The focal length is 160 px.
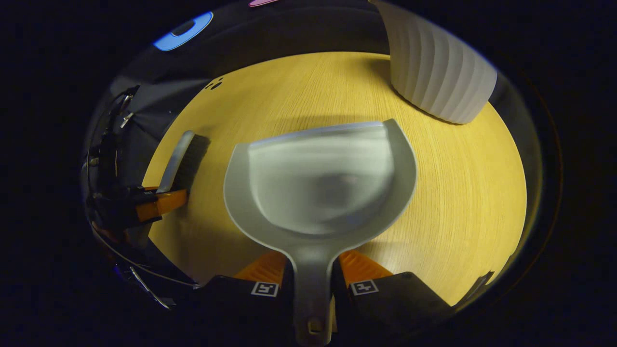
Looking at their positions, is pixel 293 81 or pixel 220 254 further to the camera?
pixel 293 81

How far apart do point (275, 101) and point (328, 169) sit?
0.18 meters

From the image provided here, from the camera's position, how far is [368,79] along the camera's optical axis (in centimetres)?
23.2

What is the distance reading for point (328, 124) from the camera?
19.8 cm

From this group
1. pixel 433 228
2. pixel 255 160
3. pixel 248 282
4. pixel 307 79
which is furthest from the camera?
pixel 307 79

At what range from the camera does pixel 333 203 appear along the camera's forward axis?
0.502 feet

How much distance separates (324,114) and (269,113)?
0.305ft

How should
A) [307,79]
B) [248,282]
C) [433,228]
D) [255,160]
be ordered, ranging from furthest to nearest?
[307,79] → [255,160] → [433,228] → [248,282]

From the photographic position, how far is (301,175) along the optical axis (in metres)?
0.17

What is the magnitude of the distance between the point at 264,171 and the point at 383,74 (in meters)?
0.34

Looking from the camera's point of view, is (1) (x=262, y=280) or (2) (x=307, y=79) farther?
(2) (x=307, y=79)

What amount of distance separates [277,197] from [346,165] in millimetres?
86

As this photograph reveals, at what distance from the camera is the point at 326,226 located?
0.480ft

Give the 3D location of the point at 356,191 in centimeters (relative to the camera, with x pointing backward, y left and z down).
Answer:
(-15.2, -4.9, 1.6)

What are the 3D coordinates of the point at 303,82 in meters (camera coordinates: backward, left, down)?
(-0.254, 0.011, -0.216)

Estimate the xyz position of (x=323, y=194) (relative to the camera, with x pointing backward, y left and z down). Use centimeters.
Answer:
(-15.9, -1.5, 2.0)

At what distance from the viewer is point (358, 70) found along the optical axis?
253 millimetres

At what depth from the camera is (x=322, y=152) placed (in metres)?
0.17

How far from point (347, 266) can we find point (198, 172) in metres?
0.28

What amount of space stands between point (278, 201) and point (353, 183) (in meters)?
0.08

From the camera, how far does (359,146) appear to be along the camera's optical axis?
166mm

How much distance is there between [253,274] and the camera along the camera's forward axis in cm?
8.0
